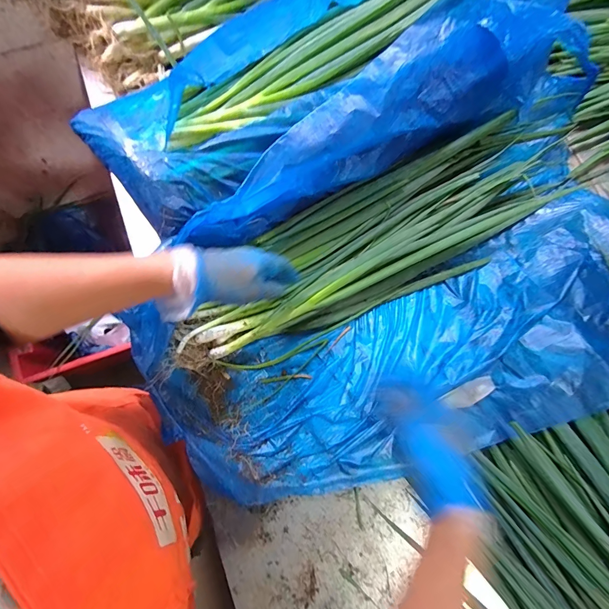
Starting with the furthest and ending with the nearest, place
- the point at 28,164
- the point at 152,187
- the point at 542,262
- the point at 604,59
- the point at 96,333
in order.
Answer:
the point at 96,333 → the point at 28,164 → the point at 604,59 → the point at 542,262 → the point at 152,187

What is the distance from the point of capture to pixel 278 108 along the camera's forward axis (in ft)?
1.386

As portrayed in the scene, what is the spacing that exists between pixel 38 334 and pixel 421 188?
53.1cm

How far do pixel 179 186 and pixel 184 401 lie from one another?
296 mm

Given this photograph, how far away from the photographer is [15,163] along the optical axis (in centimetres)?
88.4

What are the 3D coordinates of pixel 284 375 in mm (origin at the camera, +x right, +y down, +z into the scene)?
(-31, 108, 522)

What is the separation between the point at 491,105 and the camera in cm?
51.7

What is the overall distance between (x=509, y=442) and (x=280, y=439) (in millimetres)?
333

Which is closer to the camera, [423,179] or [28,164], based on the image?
[423,179]

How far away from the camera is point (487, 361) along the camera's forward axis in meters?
0.487

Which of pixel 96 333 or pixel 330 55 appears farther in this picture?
pixel 96 333

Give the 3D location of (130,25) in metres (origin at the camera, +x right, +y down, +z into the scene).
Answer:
(-0.289, -0.463, 0.569)

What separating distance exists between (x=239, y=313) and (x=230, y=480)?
0.228m

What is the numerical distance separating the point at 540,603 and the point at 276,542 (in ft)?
1.149

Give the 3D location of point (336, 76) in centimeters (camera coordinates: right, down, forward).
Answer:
(3.9, -28.1, 42.2)

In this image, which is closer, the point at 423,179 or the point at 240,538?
the point at 240,538

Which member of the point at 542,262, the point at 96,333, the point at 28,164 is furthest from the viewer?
the point at 96,333

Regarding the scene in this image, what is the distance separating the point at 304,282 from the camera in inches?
20.17

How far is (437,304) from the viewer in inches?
21.95

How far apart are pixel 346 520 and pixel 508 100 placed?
0.669 m

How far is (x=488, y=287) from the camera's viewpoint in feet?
1.827

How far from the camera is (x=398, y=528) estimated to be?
47.8cm

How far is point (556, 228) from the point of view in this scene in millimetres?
564
